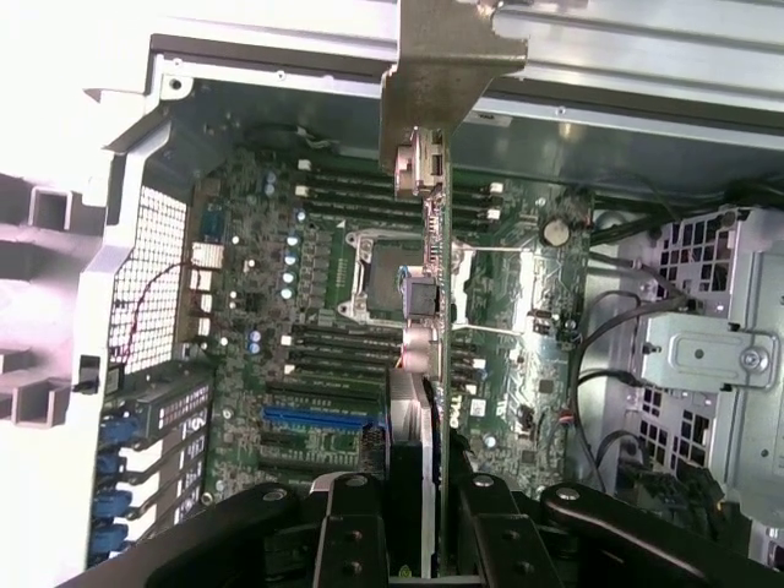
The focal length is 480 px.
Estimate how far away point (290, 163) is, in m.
0.375
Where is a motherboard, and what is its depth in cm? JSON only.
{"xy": [311, 238], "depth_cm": 37.9}
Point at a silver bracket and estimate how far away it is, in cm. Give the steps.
Pixel: (695, 354)
Edges: (645, 347), (774, 362)
Apparent size = sqrt((774 - 645)**2 + (362 - 347)**2) = 130 px
Physical size ~ 8.4 cm
Depth = focal length * physical size / apparent size = 480 * 8.4 / 130 = 31.0 cm
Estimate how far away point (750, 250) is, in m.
0.307
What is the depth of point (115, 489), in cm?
26.8
